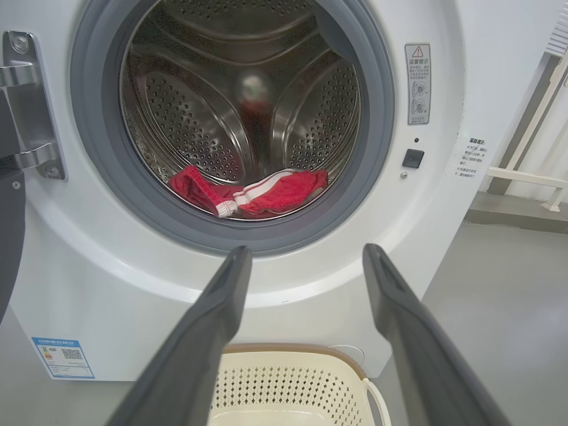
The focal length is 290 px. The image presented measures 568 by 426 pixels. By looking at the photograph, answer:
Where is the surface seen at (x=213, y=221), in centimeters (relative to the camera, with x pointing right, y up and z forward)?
(-9.6, -1.3, 40.2)

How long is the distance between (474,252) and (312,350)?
38.45 inches

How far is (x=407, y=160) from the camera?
0.332 meters

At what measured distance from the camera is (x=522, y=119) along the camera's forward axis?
1.143 meters

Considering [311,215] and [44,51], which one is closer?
[44,51]

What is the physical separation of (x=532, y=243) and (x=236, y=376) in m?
1.528

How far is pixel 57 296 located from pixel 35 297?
3.0 centimetres

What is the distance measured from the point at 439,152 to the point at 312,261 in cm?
22.2

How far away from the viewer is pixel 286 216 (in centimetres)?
41.8

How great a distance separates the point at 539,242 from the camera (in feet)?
4.227

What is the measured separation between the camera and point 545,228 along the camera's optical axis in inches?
50.16

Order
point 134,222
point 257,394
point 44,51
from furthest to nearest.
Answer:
point 257,394, point 134,222, point 44,51

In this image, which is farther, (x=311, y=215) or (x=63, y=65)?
(x=311, y=215)

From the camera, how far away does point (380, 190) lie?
35.5 centimetres

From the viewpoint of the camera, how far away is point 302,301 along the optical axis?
1.471 ft

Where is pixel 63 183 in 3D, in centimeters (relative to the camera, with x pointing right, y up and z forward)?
(-23.4, 3.1, 31.7)

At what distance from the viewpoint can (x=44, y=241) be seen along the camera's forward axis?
0.339m

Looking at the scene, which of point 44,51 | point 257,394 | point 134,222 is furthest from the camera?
point 257,394

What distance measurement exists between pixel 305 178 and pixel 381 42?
0.200 metres

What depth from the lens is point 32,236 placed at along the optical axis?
336mm

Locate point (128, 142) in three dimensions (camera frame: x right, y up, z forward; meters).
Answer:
(-0.171, 0.078, 0.330)

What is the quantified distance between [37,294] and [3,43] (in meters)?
0.289

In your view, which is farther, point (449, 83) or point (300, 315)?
point (300, 315)
